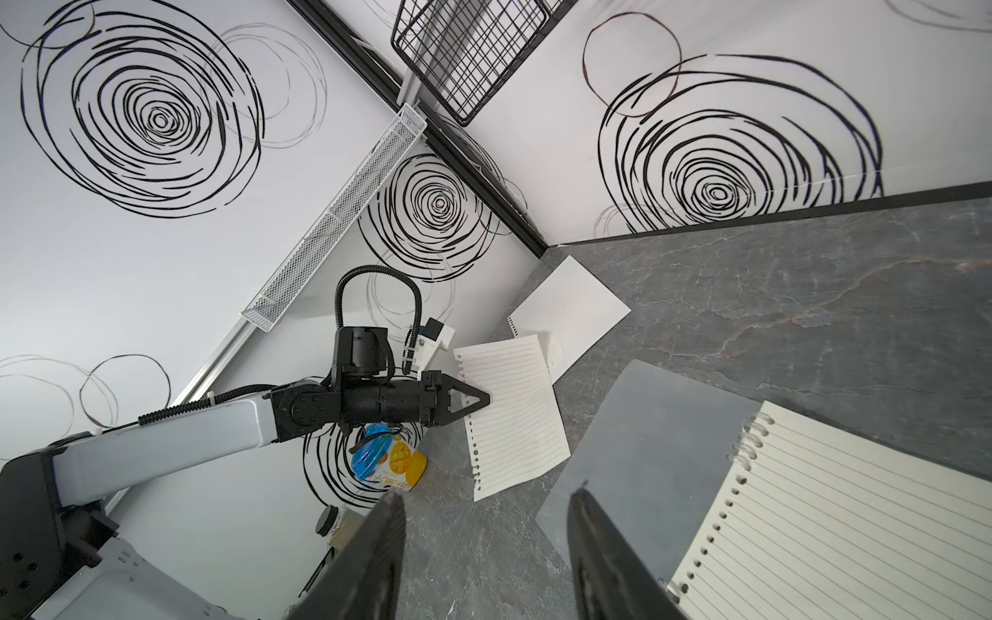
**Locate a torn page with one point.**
(515,430)

